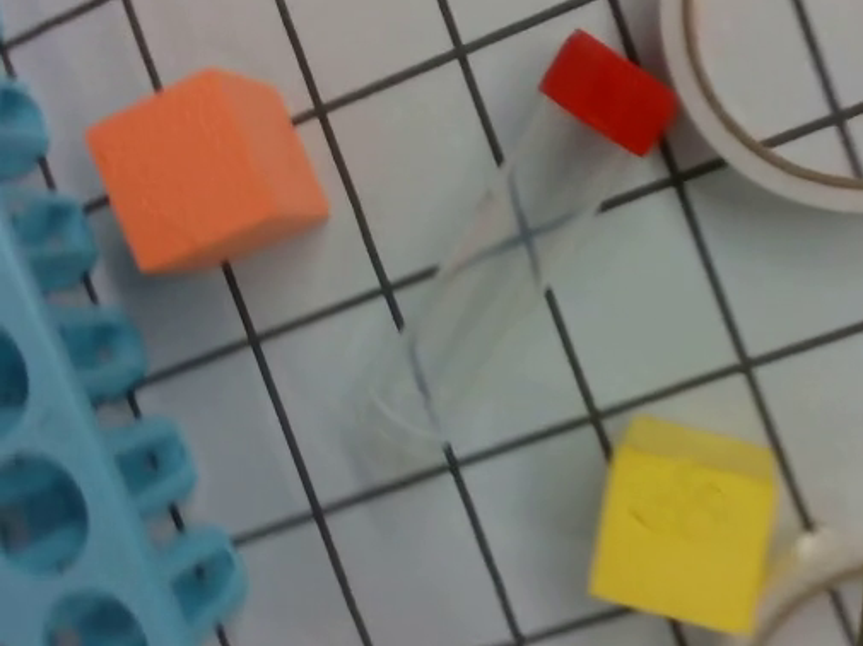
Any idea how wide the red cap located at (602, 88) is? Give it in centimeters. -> approximately 1.7 centimeters
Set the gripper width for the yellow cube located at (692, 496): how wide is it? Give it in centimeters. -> approximately 3.6 centimeters
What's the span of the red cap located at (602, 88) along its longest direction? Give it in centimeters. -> approximately 3.0 centimeters
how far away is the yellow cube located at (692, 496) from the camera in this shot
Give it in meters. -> approximately 0.225 meters
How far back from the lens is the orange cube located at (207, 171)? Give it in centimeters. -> approximately 24.4 centimeters
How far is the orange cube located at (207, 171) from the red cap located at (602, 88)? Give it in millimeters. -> approximately 94 millimeters
